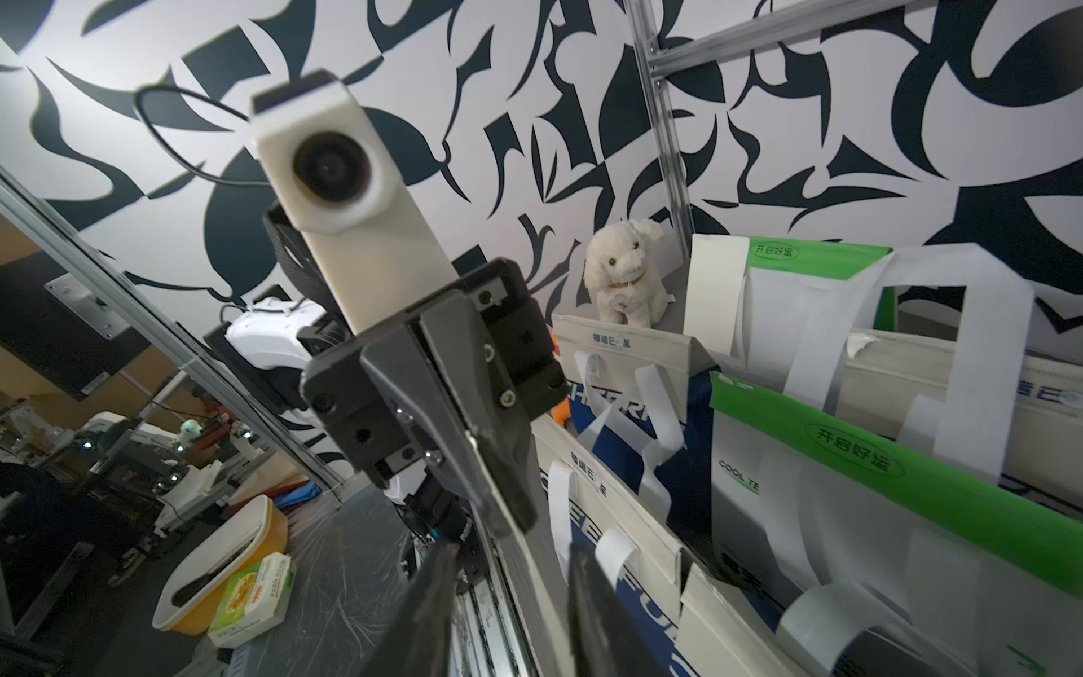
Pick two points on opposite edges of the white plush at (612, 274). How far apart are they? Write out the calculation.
Physical span ≈ 15.5 cm
Edges: (583, 275), (657, 273)
Span in the image = √((657 - 583)² + (275 - 273)²) = 74 px
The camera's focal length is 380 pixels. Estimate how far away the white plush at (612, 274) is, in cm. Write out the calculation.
Distance from the camera = focal length × physical span / span in the image = 380 × 15.5 / 74 = 79.6 cm
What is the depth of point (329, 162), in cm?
12.0
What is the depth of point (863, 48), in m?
0.480
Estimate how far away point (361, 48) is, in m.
0.615
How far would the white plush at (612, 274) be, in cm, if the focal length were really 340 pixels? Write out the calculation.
Distance from the camera = focal length × physical span / span in the image = 340 × 15.5 / 74 = 71.2 cm
